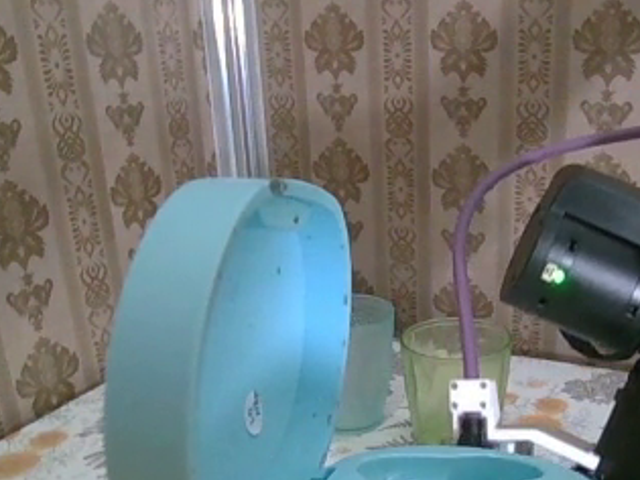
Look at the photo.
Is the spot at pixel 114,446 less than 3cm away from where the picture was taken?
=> No.
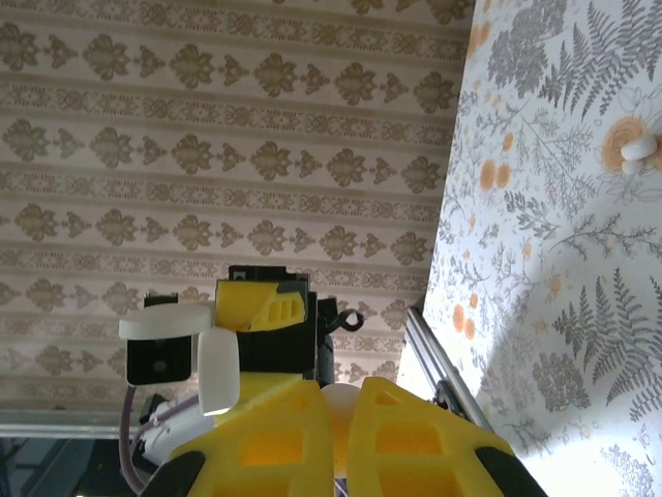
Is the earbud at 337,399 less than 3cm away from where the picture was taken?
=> No.
